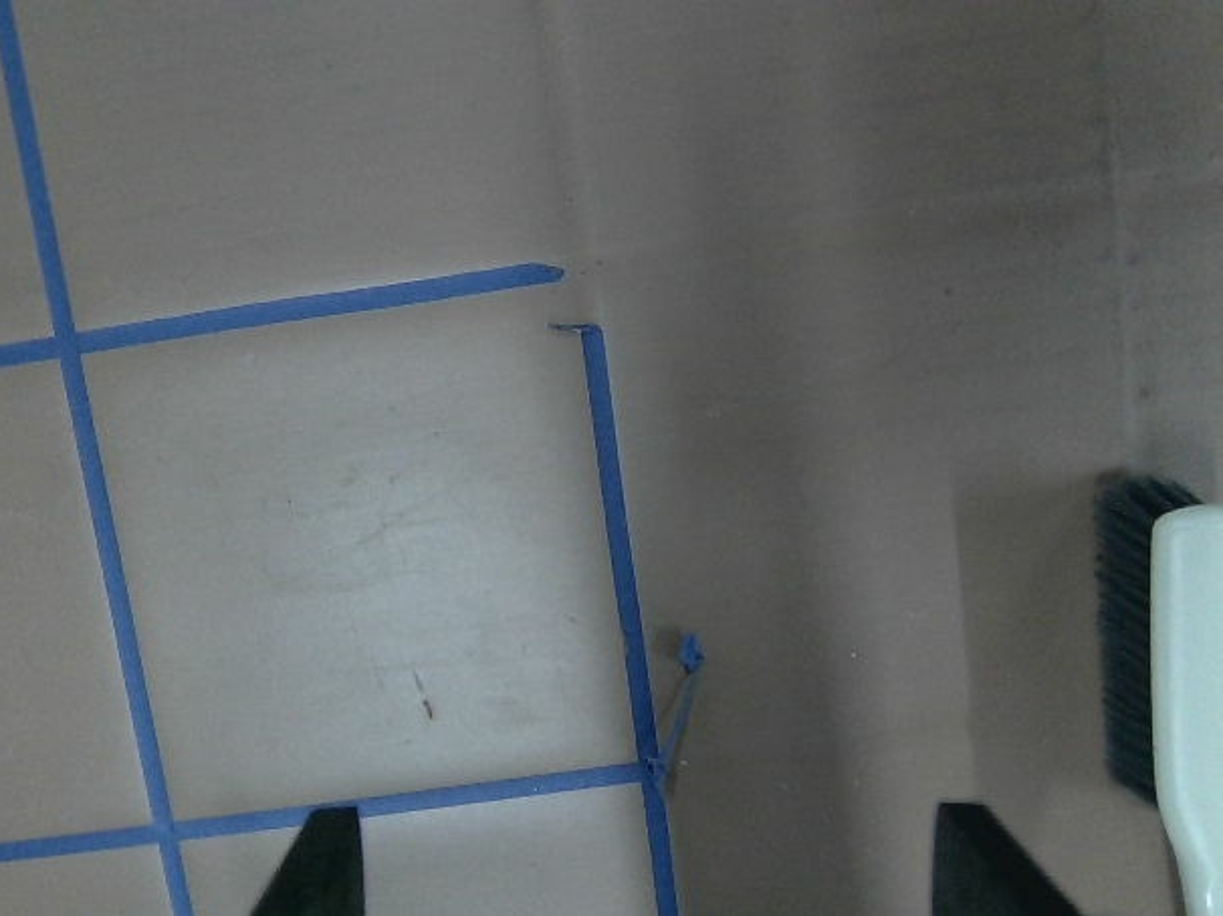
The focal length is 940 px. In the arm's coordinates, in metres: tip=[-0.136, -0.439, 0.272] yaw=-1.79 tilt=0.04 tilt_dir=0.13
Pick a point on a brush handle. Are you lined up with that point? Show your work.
Brush handle: at (1189, 533)
Spot straight below the gripper: (621, 563)
Offset right in the image ≈ 0.228 m
Offset up in the image ≈ 0.018 m
Image right, in the arm's axes = (cos(yaw), sin(yaw)) = (cos(-1.79), sin(-1.79)) = (-0.217, -0.976)
Image up, in the arm's axes = (-sin(yaw), cos(yaw)) = (0.976, -0.217)
Move = offset right × image right + offset up × image up = 0.228 × (-0.217, -0.976) + 0.018 × (0.976, -0.217) = (-0.032, -0.226) m
Goal = tip + move = (-0.136, -0.439) + (-0.032, -0.226) = (-0.168, -0.665) m
Distance to move = √((-0.032)² + (-0.226)²) = 0.228 m
Lined up (within 0.02 m)? 0.228 ≥ 0.02, so no
